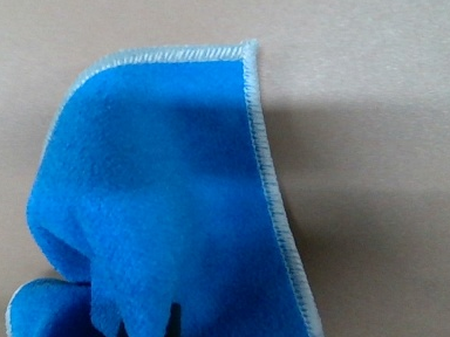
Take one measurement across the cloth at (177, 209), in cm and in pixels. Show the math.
Physical size: about 10.0 cm
Edge pixels: (28, 203), (285, 215)
Apparent size = sqrt((285 - 28)^2 + (215 - 203)^2) = 257 px
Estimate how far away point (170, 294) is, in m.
0.138
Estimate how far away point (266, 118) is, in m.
0.197
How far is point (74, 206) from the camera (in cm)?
14.8
